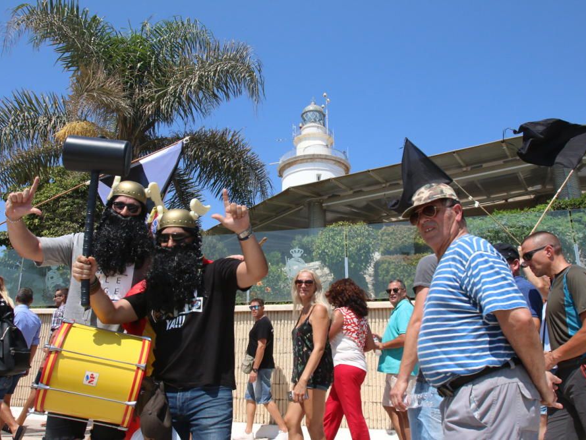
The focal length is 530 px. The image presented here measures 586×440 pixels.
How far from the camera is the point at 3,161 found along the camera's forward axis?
38.4 feet

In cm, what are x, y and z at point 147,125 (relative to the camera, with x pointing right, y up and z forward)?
(-339, 220, 1223)

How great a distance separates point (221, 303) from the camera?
2844 millimetres

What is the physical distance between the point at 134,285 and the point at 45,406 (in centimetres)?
82

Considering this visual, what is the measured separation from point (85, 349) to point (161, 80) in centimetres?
1071

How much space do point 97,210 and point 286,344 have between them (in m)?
4.94

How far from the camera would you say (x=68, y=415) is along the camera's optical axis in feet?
8.29

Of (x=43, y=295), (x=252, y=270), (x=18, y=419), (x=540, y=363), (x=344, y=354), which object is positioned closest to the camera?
(x=540, y=363)

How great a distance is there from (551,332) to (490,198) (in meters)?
16.0

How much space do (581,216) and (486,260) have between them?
7.65 m

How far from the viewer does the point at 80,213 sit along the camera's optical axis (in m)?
12.4

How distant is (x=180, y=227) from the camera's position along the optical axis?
2903 millimetres

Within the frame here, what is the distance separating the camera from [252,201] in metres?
12.7

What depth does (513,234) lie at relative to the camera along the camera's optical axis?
361 inches

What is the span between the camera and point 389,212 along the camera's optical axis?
1940 centimetres

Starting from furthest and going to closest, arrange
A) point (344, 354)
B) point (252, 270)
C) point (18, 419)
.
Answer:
point (18, 419) → point (344, 354) → point (252, 270)

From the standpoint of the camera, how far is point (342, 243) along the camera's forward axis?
387 inches

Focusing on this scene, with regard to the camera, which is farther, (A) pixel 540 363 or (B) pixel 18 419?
(B) pixel 18 419

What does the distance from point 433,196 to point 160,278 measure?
1.47m

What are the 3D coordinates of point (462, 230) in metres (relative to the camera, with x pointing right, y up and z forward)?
(0.86, -0.05, 2.69)

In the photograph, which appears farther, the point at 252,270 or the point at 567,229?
the point at 567,229

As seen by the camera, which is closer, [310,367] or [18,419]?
[310,367]

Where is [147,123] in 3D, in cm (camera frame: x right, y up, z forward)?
(-339, 227, 1223)
